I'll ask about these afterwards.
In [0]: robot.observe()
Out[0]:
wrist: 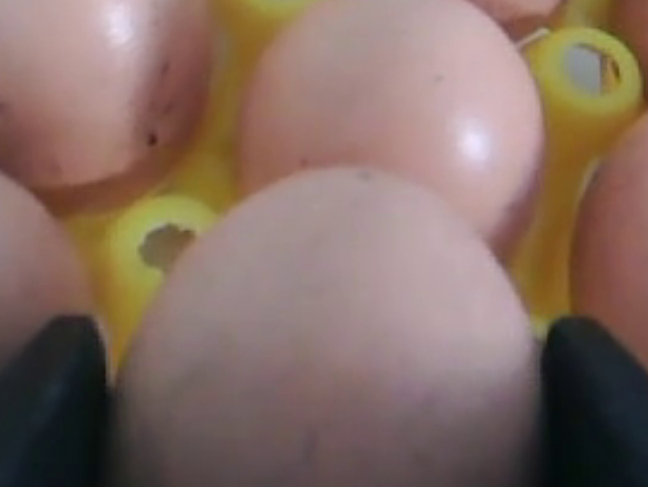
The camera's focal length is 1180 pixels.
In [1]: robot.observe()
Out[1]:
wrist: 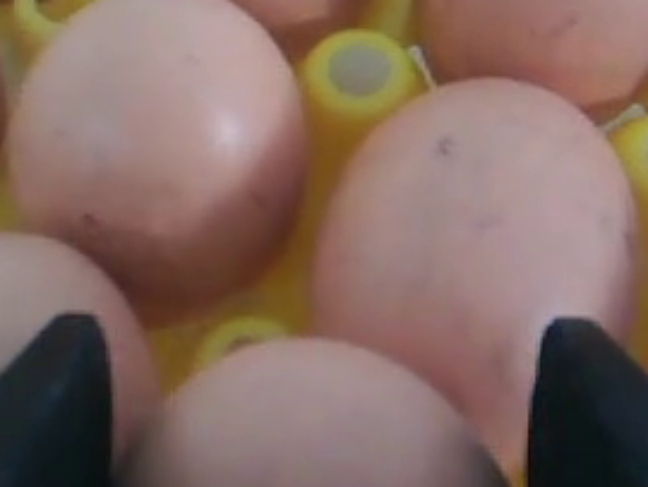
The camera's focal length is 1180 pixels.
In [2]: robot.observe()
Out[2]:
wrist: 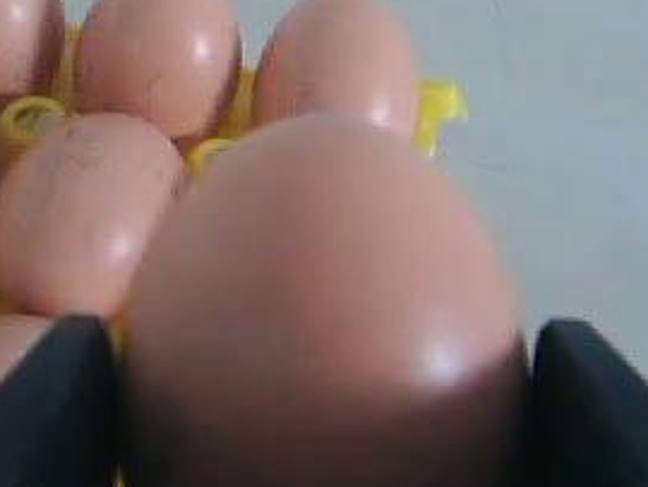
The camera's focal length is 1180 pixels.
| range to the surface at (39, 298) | 248 mm |
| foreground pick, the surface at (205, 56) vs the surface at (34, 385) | the surface at (34, 385) |
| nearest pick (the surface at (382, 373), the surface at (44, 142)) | the surface at (382, 373) |
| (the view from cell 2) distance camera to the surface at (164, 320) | 110 mm |
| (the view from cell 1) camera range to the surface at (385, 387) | 106 mm |
